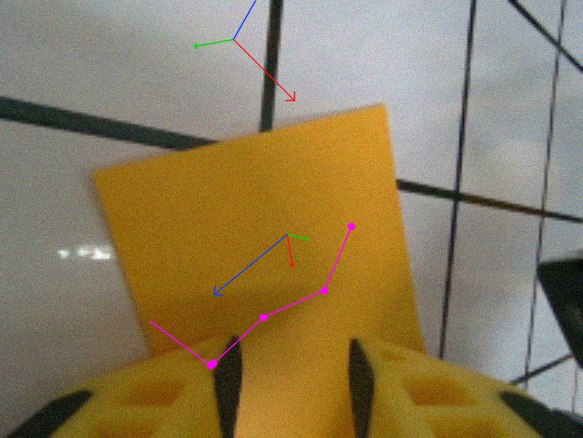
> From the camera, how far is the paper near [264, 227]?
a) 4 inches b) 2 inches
a) 4 inches
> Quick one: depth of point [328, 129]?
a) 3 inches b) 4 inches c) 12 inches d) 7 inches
b) 4 inches
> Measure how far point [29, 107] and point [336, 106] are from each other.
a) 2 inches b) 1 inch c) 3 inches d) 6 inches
c) 3 inches
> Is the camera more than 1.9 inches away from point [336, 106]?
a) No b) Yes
b) Yes
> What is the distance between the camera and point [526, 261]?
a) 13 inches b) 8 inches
b) 8 inches
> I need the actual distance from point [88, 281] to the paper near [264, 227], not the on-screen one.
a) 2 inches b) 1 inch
a) 2 inches
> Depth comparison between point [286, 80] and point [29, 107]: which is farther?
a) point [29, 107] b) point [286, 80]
b) point [286, 80]
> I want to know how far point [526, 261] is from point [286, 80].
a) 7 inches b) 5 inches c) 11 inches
a) 7 inches
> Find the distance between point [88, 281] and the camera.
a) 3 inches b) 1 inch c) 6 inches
a) 3 inches
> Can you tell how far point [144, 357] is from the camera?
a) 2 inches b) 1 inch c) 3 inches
c) 3 inches
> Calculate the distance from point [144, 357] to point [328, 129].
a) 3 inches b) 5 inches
a) 3 inches
